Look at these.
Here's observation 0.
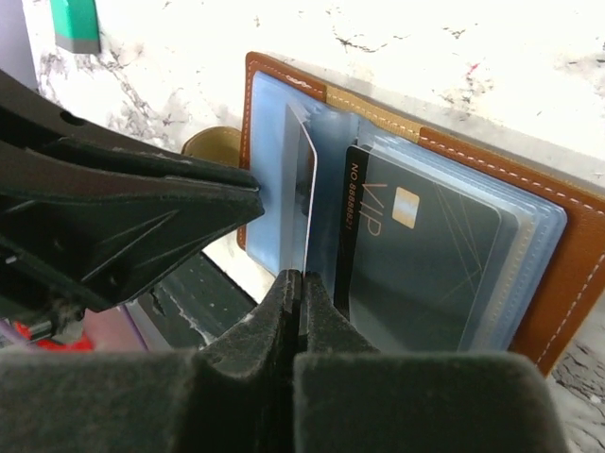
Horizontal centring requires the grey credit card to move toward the left.
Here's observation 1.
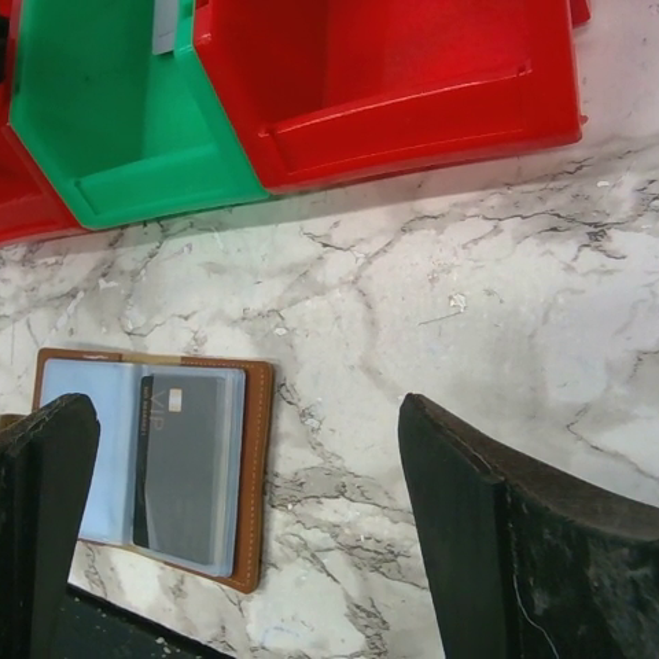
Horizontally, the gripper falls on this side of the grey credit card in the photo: right
